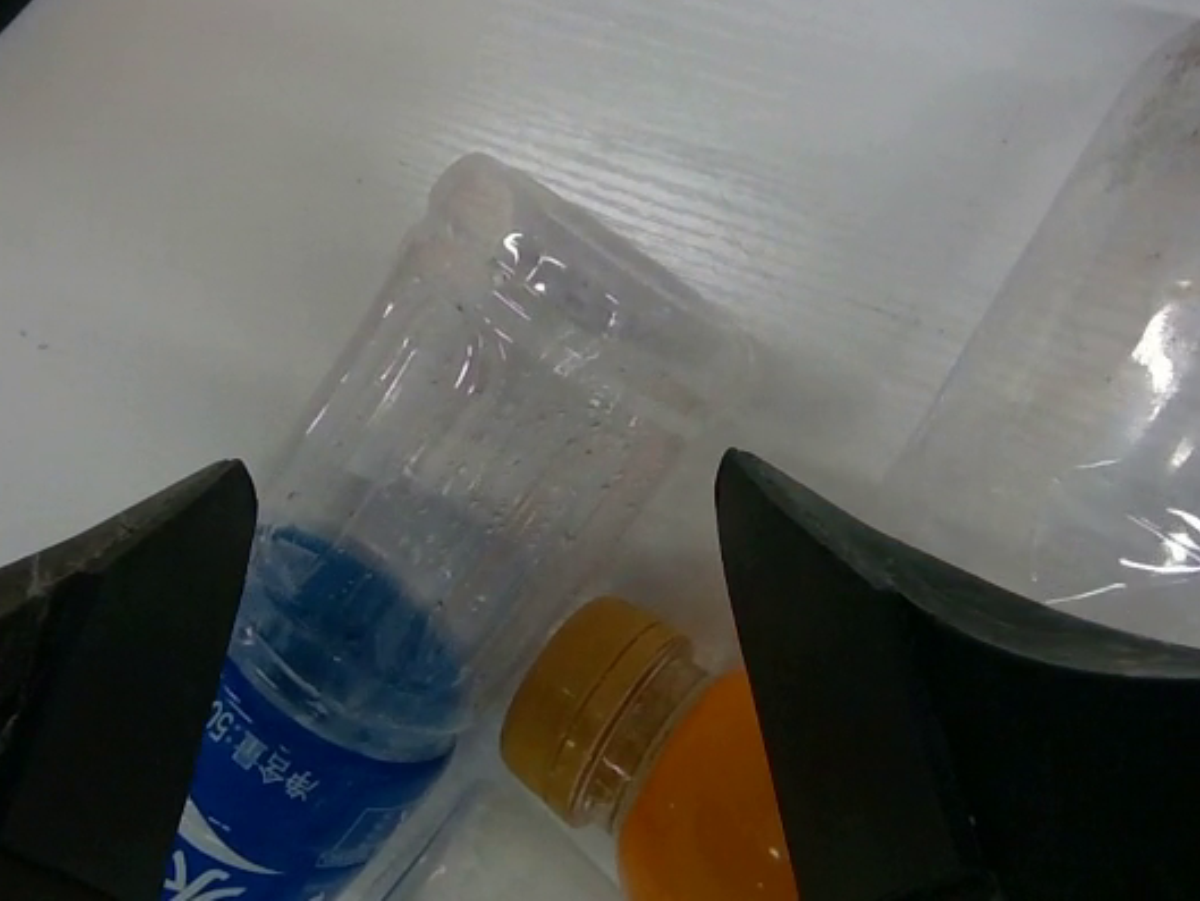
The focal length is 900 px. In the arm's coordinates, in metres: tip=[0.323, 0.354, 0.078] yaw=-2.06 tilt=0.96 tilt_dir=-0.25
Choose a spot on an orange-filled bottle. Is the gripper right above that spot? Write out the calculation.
Orange-filled bottle: at (638, 743)
Going straight down, the gripper lands at: (563, 459)
Gap right in the image ≈ 0.022 m
Gap up in the image ≈ -0.046 m
Image right, in the arm's axes = (cos(yaw), sin(yaw)) = (cos(-2.06), sin(-2.06)) = (-0.470, -0.883)
Image up, in the arm's axes = (-sin(yaw), cos(yaw)) = (0.883, -0.470)
Move = gap right × image right + gap up × image up = 0.022 × (-0.470, -0.883) + (-0.046) × (0.883, -0.470) = (-0.051, 0.002) m
Goal = tip + move = (0.323, 0.354) + (-0.051, 0.002) = (0.272, 0.356) m
Distance to move = √((-0.051)² + 0.002²) = 0.051 m
Lined up (within 0.02 m)? 0.051 ≥ 0.02, so no
